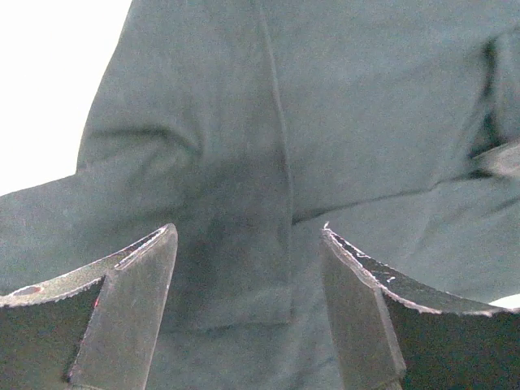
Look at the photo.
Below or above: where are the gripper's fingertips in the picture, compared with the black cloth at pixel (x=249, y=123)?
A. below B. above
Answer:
A. below
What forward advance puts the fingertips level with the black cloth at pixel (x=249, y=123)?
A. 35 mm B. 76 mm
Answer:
B. 76 mm
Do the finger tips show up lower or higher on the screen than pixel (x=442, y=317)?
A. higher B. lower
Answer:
A. higher
